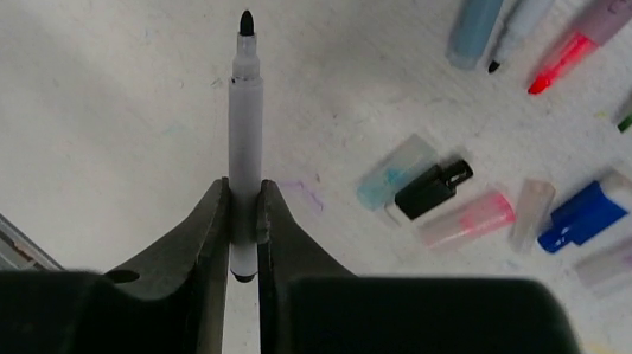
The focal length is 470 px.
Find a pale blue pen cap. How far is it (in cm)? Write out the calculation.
Pixel: (414, 156)
Edge pixels: (384, 160), (405, 185)
Size in pixels = sqrt((405 - 384)**2 + (185 - 160)**2) = 33 px
True size ~ 1.5 cm
Distance from the camera = focal length * true size / size in pixels = 470 * 1.5 / 33 = 21.4 cm
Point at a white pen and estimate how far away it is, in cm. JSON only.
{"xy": [246, 85], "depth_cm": 12.9}
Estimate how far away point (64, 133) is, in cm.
27.2
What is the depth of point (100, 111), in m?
0.255
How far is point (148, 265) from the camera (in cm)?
8.1
